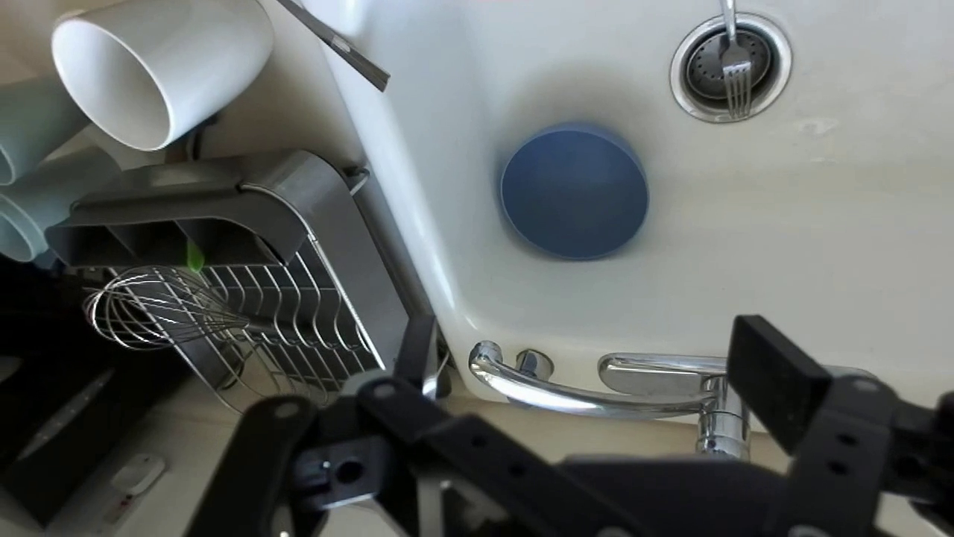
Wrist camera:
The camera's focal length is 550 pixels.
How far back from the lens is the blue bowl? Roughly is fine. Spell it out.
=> sixty-seven centimetres
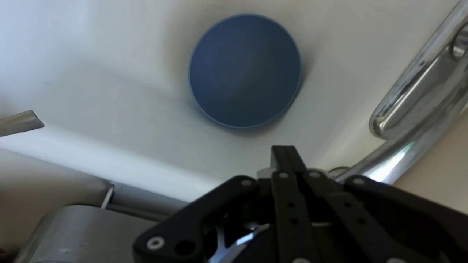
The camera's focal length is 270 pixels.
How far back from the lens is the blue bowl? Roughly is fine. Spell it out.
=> forty-five centimetres
